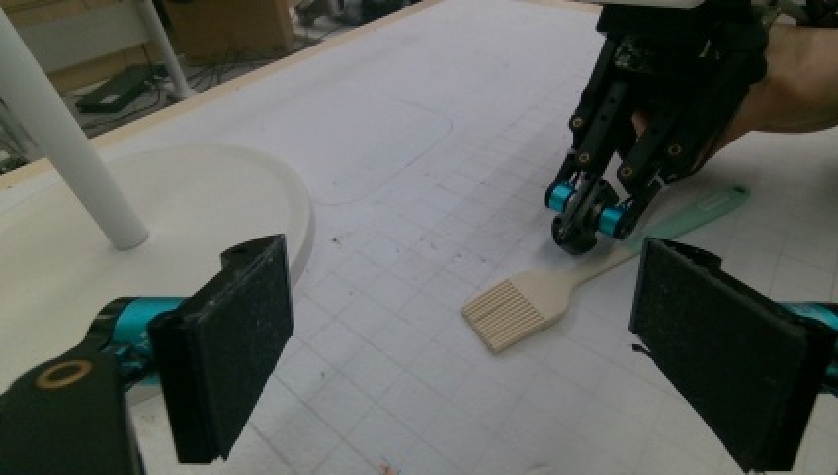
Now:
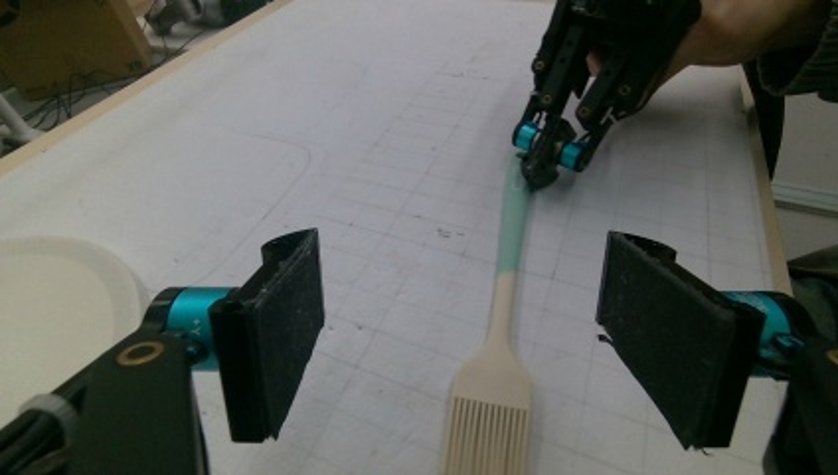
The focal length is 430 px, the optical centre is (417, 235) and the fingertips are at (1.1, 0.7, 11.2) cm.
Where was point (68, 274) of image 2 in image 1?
[256, 175]
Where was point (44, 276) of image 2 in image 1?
[240, 173]
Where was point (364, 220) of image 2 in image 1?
[496, 182]
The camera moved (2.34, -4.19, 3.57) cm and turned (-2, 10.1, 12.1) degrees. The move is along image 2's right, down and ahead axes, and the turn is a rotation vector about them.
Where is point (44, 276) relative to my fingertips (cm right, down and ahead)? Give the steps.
Same point in image 1: (240, 173)
Lens distortion: small
Corrected for the turn = (240, 173) rotated by (2, -10.1, -12.1) degrees = (131, 202)
Parallax in x = 131 - 44 = 87 px
Pixels from centre = 131 - 417 = -286 px
Depth = (focal length · move right - pixels from centre · move ahead) / parallax = (430 · 2.34 - (-286) · 3.57) / 87 = (1006.2 - (-1021.02)) / 87 = 2027.22 / 87 = 23.3 cm
Right of the camera ≈ -20.5 cm
Down from the camera ≈ 2.2 cm
From the fingertips = (right, down, depth) - fingertips = (-20.5, 2.2, 23.3) - (1.1, 0.7, 11.2) = (-21.6, 1.5, 12.1) cm
If I closed now, would that point be between the fingertips? no
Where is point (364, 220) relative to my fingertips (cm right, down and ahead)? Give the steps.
Same point in image 1: (496, 182)
Lens distortion: small
Corrected for the turn = (496, 182) rotated by (2, -10.1, -12.1) degrees = (406, 160)
Parallax in y = 160 - 220 = -60 px
Pixels from centre = 160 - 235 = -75 px
Depth = (focal length · move down - pixels from centre · move ahead) / parallax = (430 · (-4.19) - (-75) · 3.57) / (-60) = (-1801.7 - (-267.75)) / (-60) = -1533.95 / (-60) = 25.6 cm
Right of the camera = (x - centre x) · depth / focal length = (364 - 417) · 25.6 / 430 = -3.2 cm
Down from the camera = (y - centre y) · depth / focal length = (220 - 235) · 25.6 / 430 = -0.9 cm
From the fingertips = (right, down, depth) - fingertips = (-3.2, -0.9, 25.6) - (1.1, 0.7, 11.2) = (-4.3, -1.6, 14.4) cm
If I closed now, would that point be between the fingertips? no
